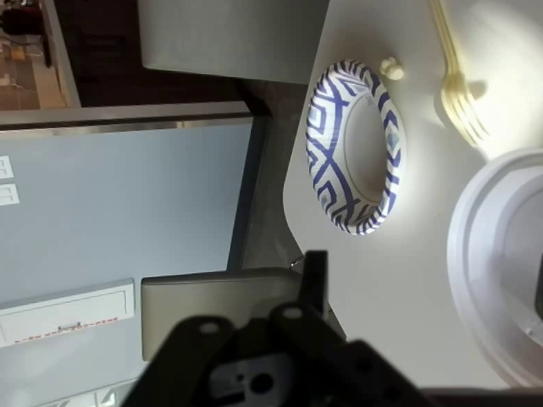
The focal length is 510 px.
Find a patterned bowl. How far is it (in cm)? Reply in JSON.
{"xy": [354, 156], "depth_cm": 49.6}
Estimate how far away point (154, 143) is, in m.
2.186
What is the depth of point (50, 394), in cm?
298.8
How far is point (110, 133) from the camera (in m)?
2.046
